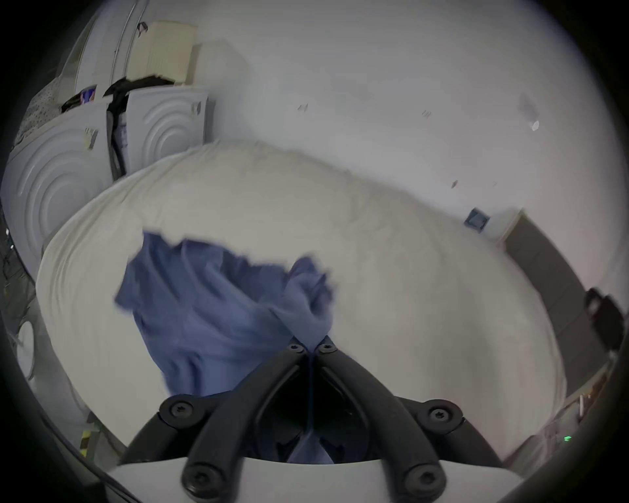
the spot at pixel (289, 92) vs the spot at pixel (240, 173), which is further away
the spot at pixel (289, 92)
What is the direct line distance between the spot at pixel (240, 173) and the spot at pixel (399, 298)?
587 mm
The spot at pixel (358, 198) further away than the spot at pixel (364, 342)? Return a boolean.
true
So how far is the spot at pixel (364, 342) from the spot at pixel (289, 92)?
1179 mm
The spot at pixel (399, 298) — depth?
325 mm
